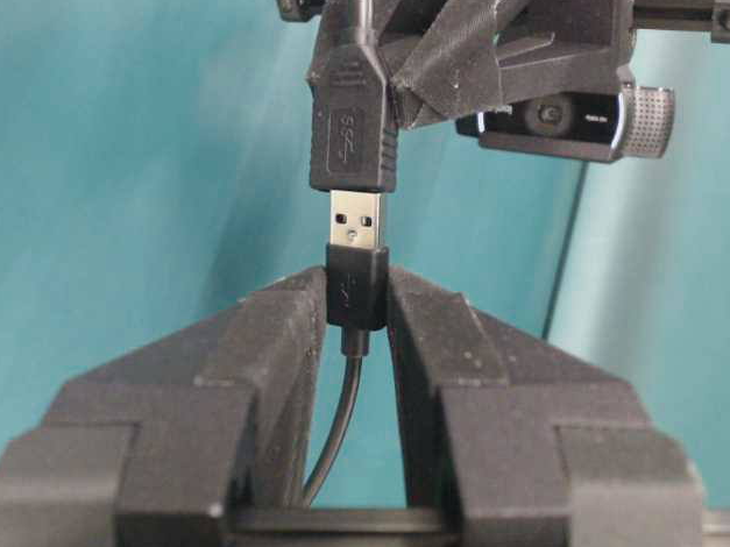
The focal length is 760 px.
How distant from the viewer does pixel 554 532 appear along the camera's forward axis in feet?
0.209

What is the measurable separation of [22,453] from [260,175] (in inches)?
8.38

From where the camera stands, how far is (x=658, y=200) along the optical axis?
0.553 metres

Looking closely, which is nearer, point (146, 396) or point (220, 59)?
point (146, 396)

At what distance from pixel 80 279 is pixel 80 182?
0.095 ft

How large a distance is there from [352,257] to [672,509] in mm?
104

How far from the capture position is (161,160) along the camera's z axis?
24.2 cm

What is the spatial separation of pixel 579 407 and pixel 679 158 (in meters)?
0.529

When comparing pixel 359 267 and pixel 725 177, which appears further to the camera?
pixel 725 177

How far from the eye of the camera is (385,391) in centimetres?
34.3

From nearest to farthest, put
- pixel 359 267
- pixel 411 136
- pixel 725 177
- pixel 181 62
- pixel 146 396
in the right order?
pixel 146 396, pixel 359 267, pixel 181 62, pixel 411 136, pixel 725 177

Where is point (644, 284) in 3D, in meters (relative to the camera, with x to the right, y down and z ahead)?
(0.205, 0.008, 0.555)

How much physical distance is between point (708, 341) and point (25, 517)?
0.566 metres

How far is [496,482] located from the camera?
6.6cm

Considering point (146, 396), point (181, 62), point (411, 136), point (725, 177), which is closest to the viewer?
point (146, 396)

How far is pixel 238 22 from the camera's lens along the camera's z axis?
25.9cm

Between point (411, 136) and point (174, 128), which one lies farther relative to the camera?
point (411, 136)

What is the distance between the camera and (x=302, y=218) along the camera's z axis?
0.292 meters

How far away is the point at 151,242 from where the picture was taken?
24.3 cm

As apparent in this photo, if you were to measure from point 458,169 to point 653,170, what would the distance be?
0.239m

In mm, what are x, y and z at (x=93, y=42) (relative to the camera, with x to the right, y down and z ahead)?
(-79, -67, 221)

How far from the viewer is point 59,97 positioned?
0.215 metres

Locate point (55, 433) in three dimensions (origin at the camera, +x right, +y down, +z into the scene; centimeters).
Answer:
(-2.9, 1.5, 7.1)
